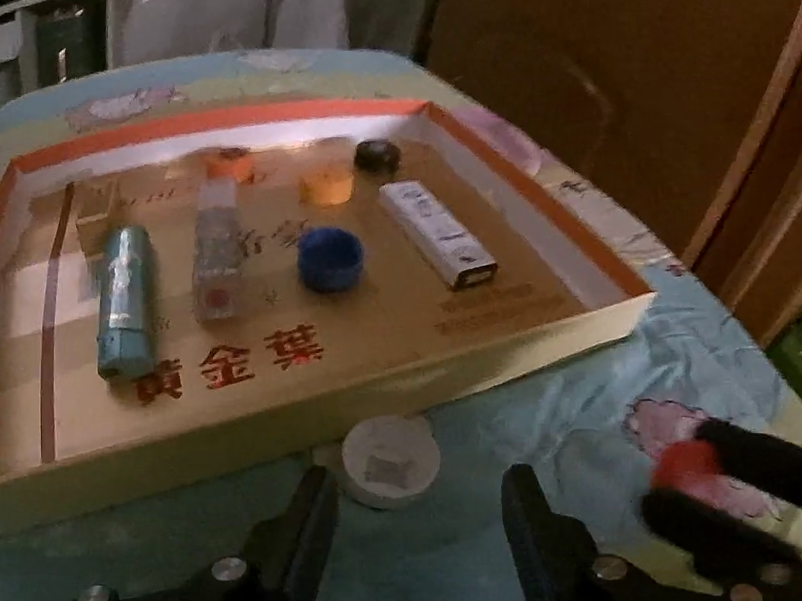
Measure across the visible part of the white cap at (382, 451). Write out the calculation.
Real span ≈ 3.0 cm
Edge pixels: (362, 421), (415, 499)
Apparent span = √((415 - 362)² + (499 - 421)²) = 94 px
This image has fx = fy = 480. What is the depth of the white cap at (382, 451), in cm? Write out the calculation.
Depth = focal length · real span / apparent span = 480 · 3.0 / 94 = 15.3 cm
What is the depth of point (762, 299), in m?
0.499
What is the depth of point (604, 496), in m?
0.164
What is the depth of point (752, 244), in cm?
48.7
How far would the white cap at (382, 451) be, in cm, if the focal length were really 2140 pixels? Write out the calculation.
Depth = focal length · real span / apparent span = 2140 · 3.0 / 94 = 68.3 cm
